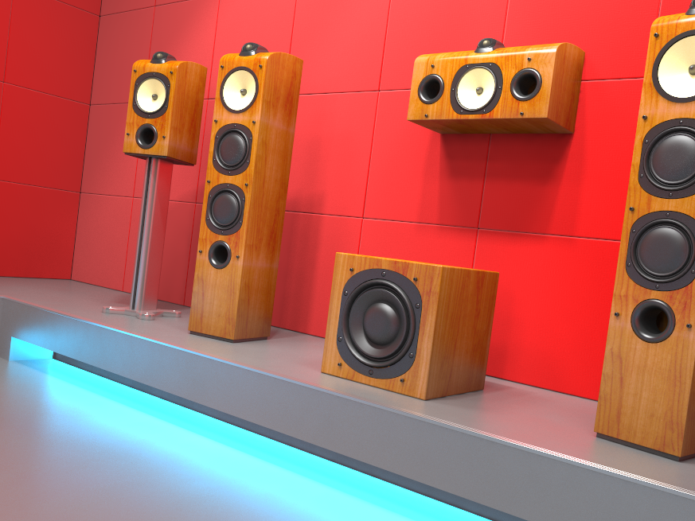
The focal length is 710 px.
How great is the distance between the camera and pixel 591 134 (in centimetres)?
227

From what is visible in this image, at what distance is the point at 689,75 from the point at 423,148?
1.11m

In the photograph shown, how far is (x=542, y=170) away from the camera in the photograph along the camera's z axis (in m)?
2.35

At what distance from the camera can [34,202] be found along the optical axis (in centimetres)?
378

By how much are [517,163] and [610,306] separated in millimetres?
566

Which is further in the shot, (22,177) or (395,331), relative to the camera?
(22,177)

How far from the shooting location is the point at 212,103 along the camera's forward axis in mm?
3352

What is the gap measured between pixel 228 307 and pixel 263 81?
0.78 m

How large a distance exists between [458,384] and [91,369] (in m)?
1.58

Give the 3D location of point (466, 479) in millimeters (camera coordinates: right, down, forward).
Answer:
(267, 492, 1586)

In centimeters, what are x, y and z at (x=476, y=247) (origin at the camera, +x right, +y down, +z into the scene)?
(45, -4, 248)

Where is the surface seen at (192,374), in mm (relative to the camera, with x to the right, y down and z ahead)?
(-478, 351, 2156)

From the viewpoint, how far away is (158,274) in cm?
290

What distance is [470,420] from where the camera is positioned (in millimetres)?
1703

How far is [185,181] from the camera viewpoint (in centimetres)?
344

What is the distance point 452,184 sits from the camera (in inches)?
100

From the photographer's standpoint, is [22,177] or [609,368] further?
[22,177]

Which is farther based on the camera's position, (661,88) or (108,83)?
(108,83)

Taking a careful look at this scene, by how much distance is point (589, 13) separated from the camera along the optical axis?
229cm

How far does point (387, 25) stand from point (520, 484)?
6.21ft

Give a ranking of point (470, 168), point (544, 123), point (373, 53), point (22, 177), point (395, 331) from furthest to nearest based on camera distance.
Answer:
point (22, 177) > point (373, 53) > point (470, 168) > point (544, 123) > point (395, 331)

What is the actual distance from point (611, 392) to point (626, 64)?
1.09 m

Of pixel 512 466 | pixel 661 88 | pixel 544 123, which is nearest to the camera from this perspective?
pixel 512 466
